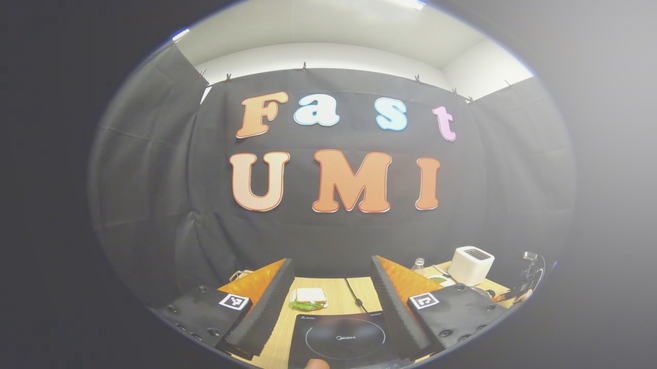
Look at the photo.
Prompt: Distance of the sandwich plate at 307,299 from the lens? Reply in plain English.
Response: Seen from the camera, the sandwich plate at 307,299 lies at a depth of 43.3 cm.

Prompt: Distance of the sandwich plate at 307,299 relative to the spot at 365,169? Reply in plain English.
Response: The actual distance between the spot at 365,169 and the sandwich plate at 307,299 is close to 62.7 cm.

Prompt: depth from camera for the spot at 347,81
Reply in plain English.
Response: Along the camera's viewing axis, the spot at 347,81 is 77.7 cm out.

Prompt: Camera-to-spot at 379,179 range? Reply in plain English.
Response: From where the picture was taken, the spot at 379,179 is about 69.5 cm away.

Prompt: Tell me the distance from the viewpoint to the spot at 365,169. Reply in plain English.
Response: Along the camera's viewing axis, the spot at 365,169 is 69.3 cm out.

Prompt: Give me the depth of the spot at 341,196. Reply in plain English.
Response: From the viewpoint of this photo, the spot at 341,196 is 69.3 cm away.

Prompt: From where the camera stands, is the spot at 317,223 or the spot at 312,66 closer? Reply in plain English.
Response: Looking at the spot at 317,223 and the spot at 312,66, what sits nearer the lens is the spot at 317,223.

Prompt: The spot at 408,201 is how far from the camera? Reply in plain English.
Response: The distance from the camera to the spot at 408,201 is 69.7 cm.

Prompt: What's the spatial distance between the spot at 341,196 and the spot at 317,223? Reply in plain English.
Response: The real-world distance between the spot at 341,196 and the spot at 317,223 is approximately 16.9 cm.

